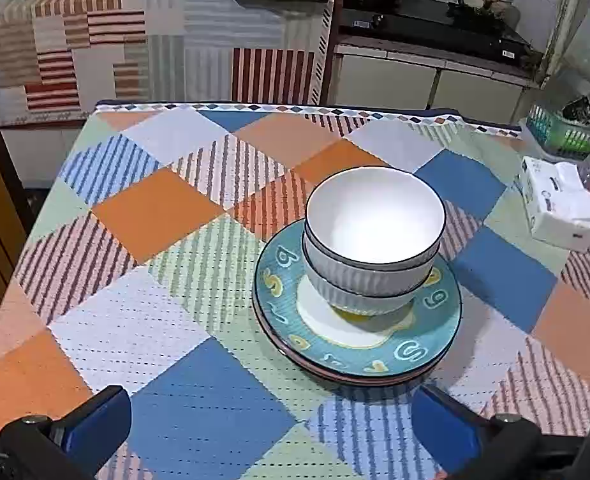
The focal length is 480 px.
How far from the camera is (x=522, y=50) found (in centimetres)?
146.5

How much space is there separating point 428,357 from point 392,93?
130.4 centimetres

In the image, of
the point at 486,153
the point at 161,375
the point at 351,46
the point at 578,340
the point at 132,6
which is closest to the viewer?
the point at 161,375

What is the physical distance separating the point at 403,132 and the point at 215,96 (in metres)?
0.915

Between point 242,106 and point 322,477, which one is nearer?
point 322,477

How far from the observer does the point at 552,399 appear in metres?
0.422

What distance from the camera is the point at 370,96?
1.545m

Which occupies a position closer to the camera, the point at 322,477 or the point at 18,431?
the point at 18,431

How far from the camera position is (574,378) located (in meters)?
0.443

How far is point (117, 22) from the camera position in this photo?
128.9cm

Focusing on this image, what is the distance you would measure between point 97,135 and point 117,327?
369mm

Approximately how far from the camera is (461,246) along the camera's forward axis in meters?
0.576

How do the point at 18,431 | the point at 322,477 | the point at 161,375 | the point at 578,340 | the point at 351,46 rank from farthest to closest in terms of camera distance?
the point at 351,46, the point at 578,340, the point at 161,375, the point at 322,477, the point at 18,431

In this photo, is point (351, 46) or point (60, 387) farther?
point (351, 46)

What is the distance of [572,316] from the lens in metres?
0.507

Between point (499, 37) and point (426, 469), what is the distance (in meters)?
1.572

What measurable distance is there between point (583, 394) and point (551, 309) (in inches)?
4.58

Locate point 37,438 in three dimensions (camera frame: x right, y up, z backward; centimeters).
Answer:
(-5.0, -3.8, -7.7)

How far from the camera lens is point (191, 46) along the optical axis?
1375mm

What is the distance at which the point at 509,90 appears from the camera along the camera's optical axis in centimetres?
152.4

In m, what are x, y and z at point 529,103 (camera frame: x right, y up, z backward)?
(0.859, 0.514, -1.551)

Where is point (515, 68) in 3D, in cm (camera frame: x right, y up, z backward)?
(79.2, 62.4, -150.2)

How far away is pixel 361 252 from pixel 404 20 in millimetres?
1300
